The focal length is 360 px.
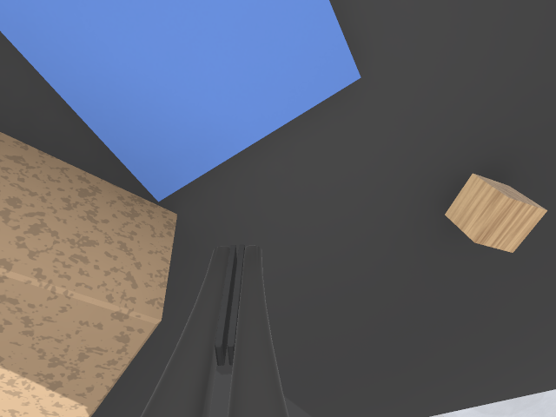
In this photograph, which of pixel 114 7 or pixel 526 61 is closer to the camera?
pixel 114 7

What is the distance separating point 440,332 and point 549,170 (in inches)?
3.57

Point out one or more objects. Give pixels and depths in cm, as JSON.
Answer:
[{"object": "tile", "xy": [182, 73], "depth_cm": 9.3}, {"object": "block", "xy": [494, 214], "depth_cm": 12.0}]

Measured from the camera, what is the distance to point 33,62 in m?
0.086

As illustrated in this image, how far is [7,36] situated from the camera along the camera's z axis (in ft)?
0.272

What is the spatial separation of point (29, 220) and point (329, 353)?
0.463 feet

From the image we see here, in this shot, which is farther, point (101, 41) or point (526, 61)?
point (526, 61)

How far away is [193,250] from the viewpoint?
0.130 metres

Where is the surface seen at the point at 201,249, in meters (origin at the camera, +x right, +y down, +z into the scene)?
(-0.028, 0.015, 0.131)

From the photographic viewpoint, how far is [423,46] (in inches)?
4.18

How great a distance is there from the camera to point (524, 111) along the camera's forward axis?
0.123m

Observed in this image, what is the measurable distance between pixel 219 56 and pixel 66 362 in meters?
0.083

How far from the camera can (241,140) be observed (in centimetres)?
10.5

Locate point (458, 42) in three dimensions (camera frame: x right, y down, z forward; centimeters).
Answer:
(5.4, -5.0, 10.7)

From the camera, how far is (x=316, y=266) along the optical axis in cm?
14.4

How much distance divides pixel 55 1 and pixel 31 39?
0.035ft

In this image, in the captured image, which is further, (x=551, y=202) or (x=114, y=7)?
(x=551, y=202)

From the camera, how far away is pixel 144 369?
0.521 ft
